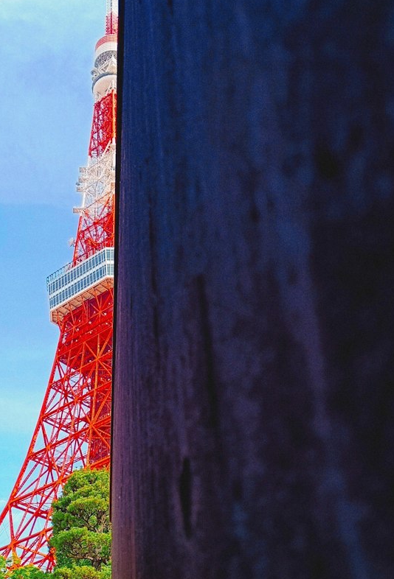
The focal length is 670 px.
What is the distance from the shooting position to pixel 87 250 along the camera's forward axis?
34.1 m

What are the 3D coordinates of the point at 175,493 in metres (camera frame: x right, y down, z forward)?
(-0.02, 0.16, 0.53)

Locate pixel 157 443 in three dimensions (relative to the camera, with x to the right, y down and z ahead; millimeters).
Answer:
(-40, 154, 674)

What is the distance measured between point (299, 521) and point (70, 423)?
27213mm

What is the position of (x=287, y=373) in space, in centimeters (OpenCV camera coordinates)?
(4, 4, 29)

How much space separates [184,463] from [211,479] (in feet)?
0.30

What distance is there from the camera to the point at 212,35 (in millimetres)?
434

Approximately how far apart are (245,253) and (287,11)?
0.38 feet

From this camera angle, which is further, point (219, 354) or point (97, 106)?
point (97, 106)

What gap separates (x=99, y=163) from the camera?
113 ft

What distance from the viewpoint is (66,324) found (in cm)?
3271

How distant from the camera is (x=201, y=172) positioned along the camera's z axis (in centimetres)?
47

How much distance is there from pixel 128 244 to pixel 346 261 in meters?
1.08

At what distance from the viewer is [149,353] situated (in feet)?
2.63

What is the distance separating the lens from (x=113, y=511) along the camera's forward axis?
270 centimetres

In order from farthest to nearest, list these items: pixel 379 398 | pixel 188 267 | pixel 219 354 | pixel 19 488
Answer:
pixel 19 488 > pixel 188 267 > pixel 219 354 > pixel 379 398

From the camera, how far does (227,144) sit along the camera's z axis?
0.39 m

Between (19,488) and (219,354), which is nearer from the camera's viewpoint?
(219,354)

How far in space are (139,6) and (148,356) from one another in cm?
59

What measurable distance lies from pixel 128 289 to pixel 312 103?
1.05 m

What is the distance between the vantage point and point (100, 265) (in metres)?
31.2

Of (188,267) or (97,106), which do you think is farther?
(97,106)

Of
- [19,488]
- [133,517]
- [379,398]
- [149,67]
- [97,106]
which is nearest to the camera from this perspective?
[379,398]
